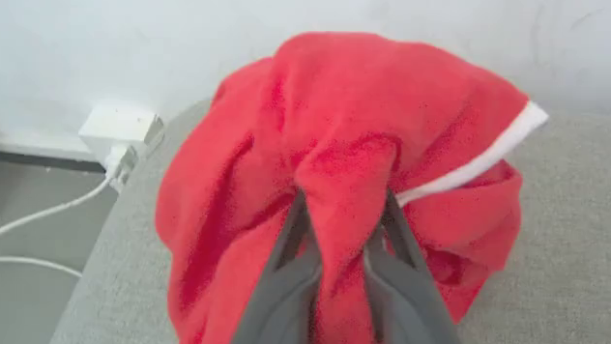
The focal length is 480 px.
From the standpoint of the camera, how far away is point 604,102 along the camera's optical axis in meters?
0.443

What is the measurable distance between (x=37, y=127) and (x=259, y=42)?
0.480m

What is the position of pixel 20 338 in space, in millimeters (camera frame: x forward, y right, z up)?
(701, -383, -224)

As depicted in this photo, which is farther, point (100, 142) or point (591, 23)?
point (100, 142)

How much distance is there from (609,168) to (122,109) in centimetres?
61.0

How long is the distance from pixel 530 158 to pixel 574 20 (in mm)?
157

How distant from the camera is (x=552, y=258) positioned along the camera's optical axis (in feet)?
0.868

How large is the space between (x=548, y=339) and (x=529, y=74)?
0.936 feet

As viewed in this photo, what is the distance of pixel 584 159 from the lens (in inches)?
12.05

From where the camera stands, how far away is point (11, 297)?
2.436 ft

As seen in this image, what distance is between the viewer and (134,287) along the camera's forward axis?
30.5 centimetres

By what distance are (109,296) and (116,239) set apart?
0.041 m

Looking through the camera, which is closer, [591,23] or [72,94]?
[591,23]

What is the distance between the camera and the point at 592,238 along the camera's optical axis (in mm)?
269

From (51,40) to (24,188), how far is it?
0.345 metres

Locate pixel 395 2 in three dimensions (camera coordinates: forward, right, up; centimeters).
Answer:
(40.9, 7.9, 15.1)

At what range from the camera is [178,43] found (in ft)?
1.762

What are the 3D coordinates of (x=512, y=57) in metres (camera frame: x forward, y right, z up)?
(0.427, 0.196, 0.108)

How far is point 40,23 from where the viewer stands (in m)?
0.570

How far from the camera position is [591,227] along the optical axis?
274 mm
